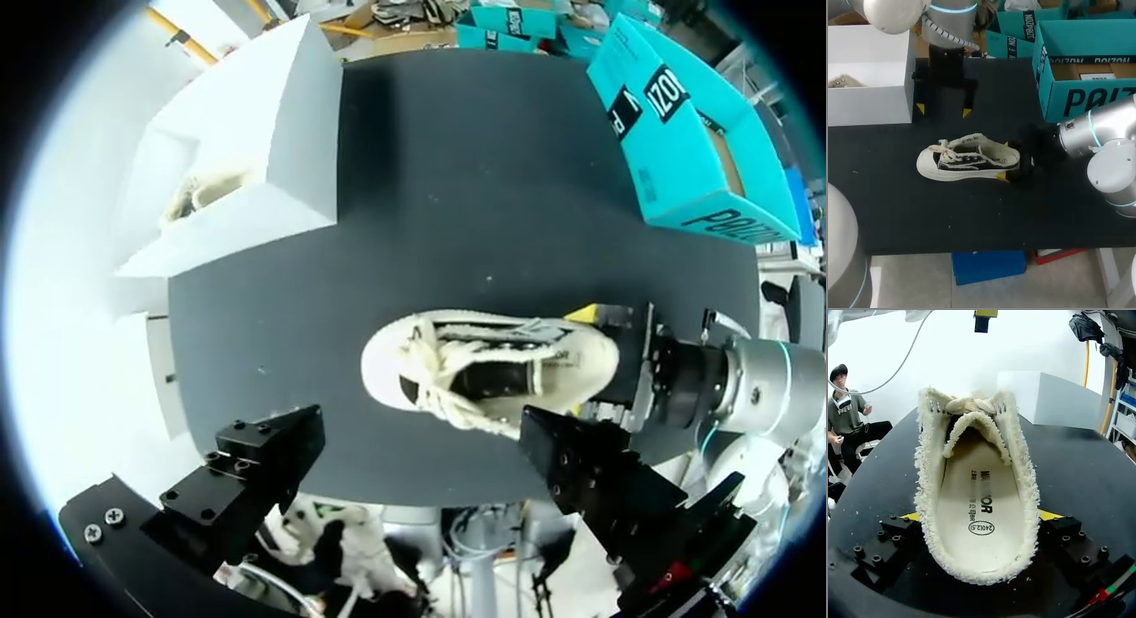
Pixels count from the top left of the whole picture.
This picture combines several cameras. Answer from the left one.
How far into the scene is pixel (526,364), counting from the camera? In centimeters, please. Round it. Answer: It's 21 cm away.
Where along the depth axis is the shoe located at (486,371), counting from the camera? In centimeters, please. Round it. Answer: It's 22 cm away.
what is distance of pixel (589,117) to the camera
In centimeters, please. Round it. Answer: It's about 25 cm away.
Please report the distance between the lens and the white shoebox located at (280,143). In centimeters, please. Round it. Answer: It's 17 cm away.
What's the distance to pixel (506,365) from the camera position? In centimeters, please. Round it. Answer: It's roughly 22 cm from the lens.
